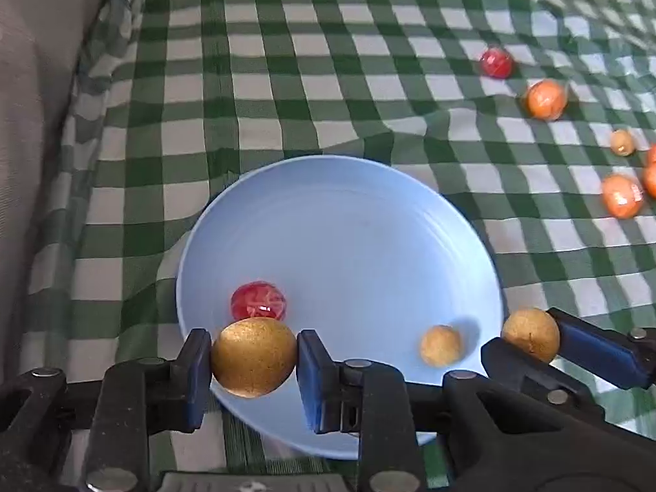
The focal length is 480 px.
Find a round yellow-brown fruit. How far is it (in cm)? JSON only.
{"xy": [254, 357], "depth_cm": 13.1}
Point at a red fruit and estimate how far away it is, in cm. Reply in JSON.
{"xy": [259, 301], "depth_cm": 26.7}
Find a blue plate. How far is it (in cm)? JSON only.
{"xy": [355, 214], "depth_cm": 32.4}
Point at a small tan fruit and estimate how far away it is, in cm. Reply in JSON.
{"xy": [440, 344], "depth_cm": 26.0}
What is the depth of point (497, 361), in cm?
15.9
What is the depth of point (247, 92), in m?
0.399
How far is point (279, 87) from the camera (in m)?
0.405
